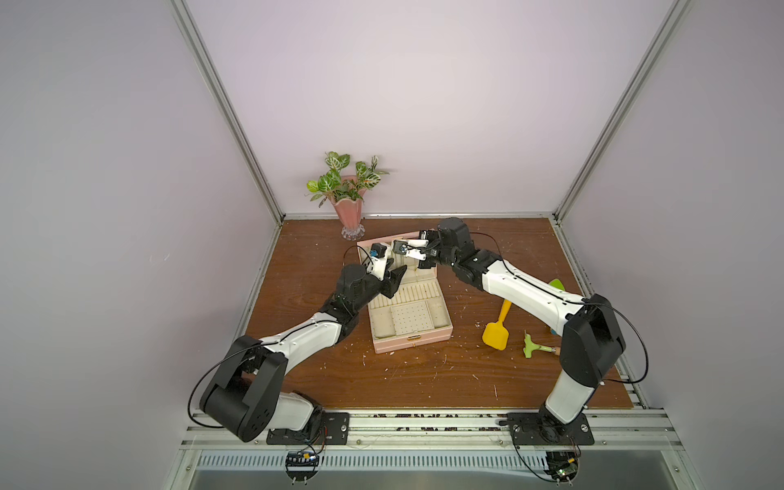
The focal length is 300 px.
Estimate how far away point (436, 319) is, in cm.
89.9
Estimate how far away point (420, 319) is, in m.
0.862
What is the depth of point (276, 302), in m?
1.000
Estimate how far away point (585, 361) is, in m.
0.461
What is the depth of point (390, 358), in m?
0.871
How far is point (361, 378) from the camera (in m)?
0.837
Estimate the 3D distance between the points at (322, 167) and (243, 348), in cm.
67.1
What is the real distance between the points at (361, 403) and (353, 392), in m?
0.039
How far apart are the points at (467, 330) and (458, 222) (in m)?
0.427
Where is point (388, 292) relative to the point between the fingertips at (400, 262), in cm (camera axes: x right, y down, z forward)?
-3.3, 7.4, -7.1
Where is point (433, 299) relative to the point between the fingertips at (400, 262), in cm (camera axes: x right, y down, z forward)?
9.9, 11.8, 6.7
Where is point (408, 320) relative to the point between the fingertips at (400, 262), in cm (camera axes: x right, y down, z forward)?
2.4, 17.0, 2.0
